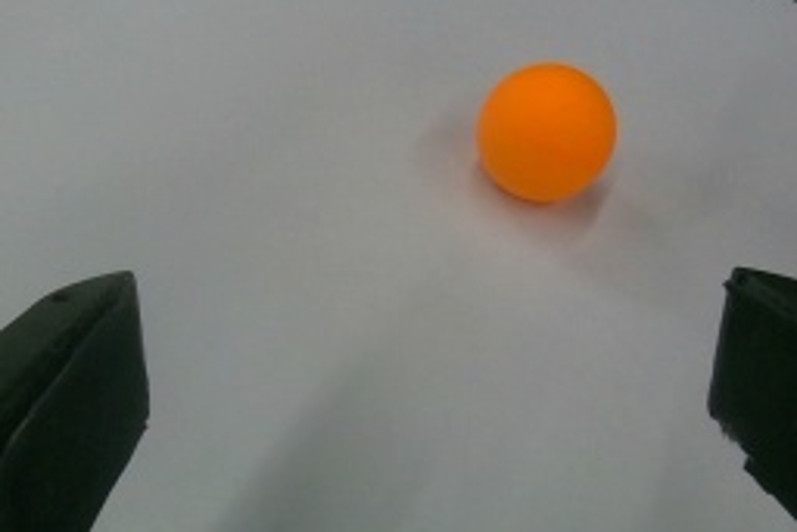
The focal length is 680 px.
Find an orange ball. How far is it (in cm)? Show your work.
Location: (546, 135)
Edges: (546, 63), (546, 200)
Span in the image = 200 - 63 = 137 px
Physical span ~ 3.8 cm
Distance = focal length * physical span / span in the image = 680 * 3.8 / 137 = 18.9 cm
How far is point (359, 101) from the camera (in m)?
0.229
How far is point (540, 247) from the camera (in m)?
0.197
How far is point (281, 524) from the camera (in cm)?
14.0
